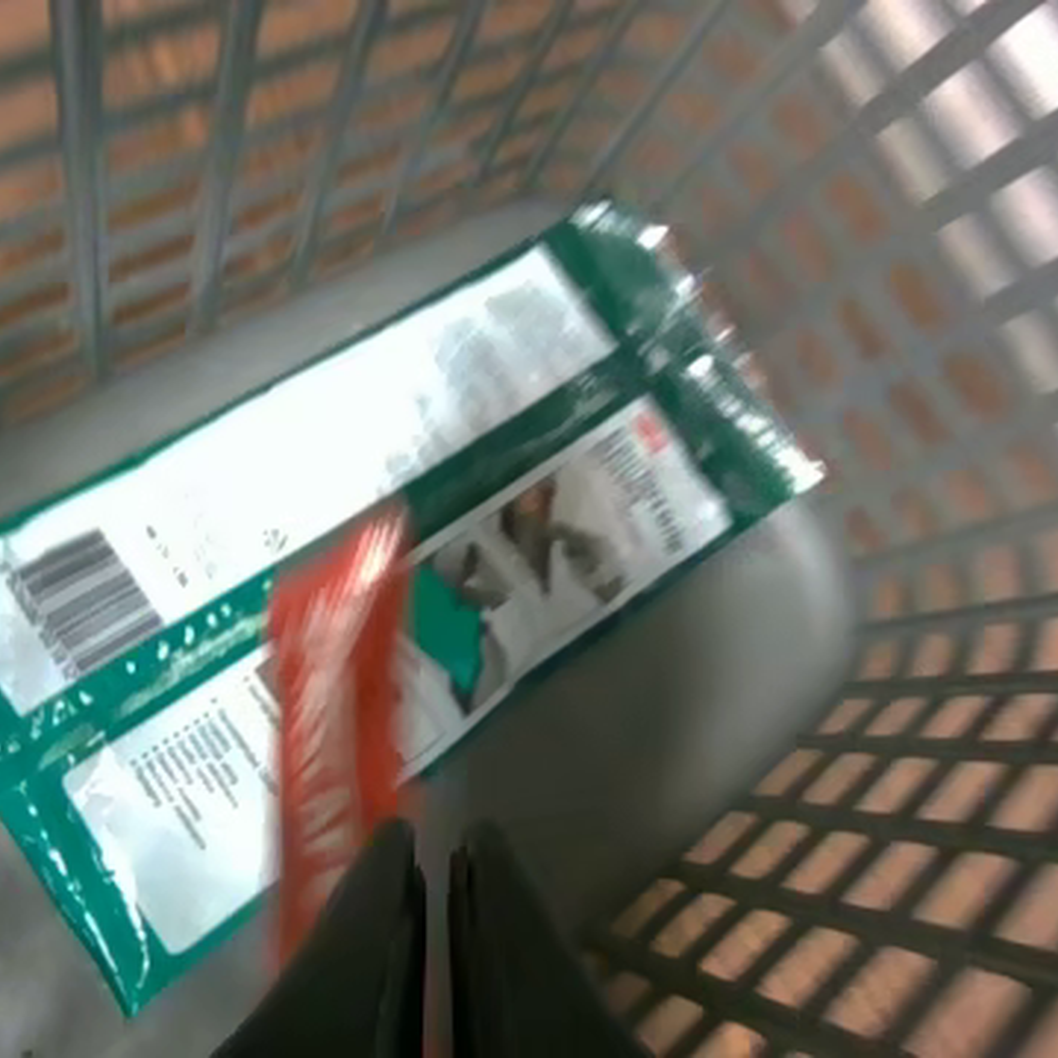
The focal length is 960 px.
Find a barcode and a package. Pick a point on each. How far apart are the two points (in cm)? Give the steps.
Barcode: pixel (89, 612), depth: about 28.2 cm
Package: pixel (542, 409), depth: about 34.5 cm
Gap across the image: about 15.7 cm
Depth gap = 34.5 - 28.2 = 6.3 cm
Straight-line distance = sqrt(gap across the image^2 + depth gap^2) = sqrt(15.7^2 + 6.3^2) = 16.9 cm
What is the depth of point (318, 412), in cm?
31.9
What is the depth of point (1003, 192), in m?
0.250
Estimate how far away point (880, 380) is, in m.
0.314
